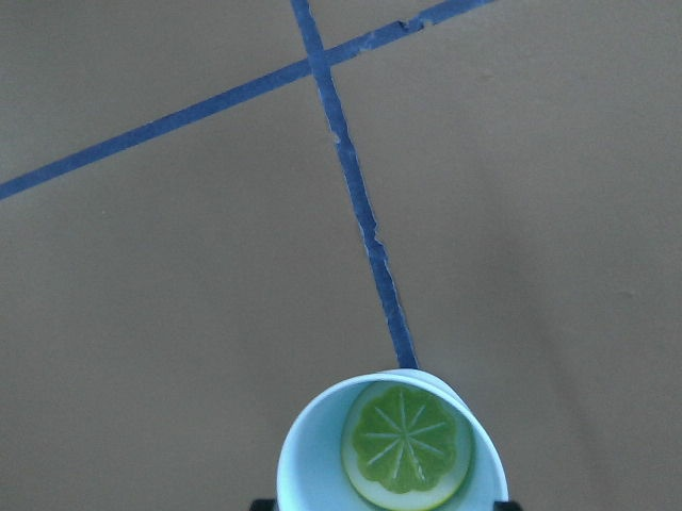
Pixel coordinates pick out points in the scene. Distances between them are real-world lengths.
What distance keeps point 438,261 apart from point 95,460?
22.7 centimetres

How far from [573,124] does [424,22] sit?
0.093m

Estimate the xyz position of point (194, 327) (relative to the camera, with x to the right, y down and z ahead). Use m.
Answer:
(-0.083, 0.041, 0.277)

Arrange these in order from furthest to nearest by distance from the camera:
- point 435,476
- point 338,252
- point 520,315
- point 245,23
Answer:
point 245,23 → point 338,252 → point 520,315 → point 435,476

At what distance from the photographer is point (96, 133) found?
30.0 centimetres

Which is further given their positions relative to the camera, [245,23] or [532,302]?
[245,23]

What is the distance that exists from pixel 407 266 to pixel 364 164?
0.059m

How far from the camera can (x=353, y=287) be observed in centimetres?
25.9

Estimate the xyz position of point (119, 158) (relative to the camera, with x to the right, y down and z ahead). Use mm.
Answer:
(-133, -58, 295)

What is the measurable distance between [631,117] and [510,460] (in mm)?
174

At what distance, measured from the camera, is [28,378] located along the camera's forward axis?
299 mm

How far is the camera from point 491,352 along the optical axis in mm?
241

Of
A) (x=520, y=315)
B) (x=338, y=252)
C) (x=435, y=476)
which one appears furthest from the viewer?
(x=338, y=252)

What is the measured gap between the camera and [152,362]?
0.281 meters

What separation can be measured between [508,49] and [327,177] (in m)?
0.112

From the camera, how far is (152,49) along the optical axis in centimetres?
29.6

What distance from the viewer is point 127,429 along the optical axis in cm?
28.2

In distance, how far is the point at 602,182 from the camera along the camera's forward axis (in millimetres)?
236

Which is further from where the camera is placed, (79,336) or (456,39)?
(79,336)

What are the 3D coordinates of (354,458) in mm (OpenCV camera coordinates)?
(5, 94, 225)

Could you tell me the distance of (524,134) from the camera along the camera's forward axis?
9.64 inches

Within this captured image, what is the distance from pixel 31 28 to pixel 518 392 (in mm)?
366

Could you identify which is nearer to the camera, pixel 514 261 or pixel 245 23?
pixel 514 261
